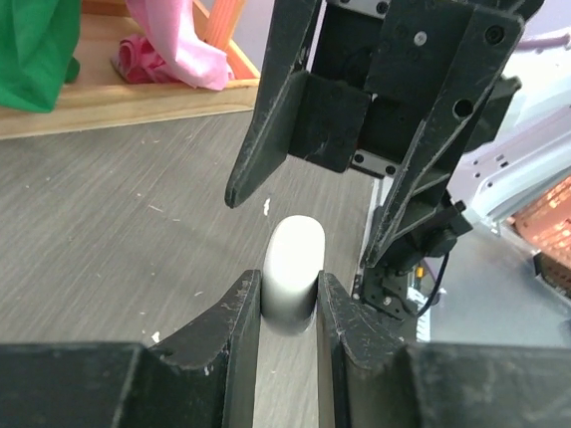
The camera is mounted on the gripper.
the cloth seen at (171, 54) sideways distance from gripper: Left: 124 millimetres.
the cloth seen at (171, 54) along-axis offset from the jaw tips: 326 millimetres.
